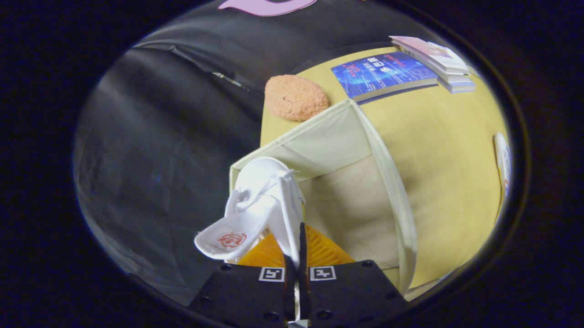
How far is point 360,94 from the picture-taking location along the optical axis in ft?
0.888

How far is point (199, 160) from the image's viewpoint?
1.389 feet

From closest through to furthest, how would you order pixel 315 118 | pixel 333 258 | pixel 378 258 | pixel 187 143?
pixel 333 258 < pixel 315 118 < pixel 378 258 < pixel 187 143

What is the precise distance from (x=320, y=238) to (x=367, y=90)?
1.106ft

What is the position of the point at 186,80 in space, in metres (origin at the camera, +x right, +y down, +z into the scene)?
(-0.423, -0.398, 0.356)

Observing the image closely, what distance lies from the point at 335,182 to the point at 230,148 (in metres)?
0.440

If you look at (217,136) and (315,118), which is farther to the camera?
(217,136)

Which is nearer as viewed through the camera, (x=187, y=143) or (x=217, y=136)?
(x=187, y=143)

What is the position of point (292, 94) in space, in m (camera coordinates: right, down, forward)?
(-0.008, -0.204, 0.314)

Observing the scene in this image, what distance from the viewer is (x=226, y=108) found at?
537 mm

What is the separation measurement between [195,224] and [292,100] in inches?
19.04

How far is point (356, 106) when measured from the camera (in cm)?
12.2

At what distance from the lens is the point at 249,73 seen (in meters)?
0.534

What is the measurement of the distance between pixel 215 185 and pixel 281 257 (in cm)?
45.4

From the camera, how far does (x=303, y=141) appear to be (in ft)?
0.581

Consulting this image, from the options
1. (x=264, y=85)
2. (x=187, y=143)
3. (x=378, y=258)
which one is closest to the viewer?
(x=378, y=258)

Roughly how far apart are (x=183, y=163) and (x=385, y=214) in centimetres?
53.6

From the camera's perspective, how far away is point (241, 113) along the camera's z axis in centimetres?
60.0

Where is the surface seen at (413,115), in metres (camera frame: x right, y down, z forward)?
(0.247, -0.130, 0.221)

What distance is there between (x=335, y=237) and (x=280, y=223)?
0.181 m

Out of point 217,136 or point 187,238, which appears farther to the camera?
point 217,136

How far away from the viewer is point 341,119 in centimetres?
14.2

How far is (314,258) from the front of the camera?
8.5 cm
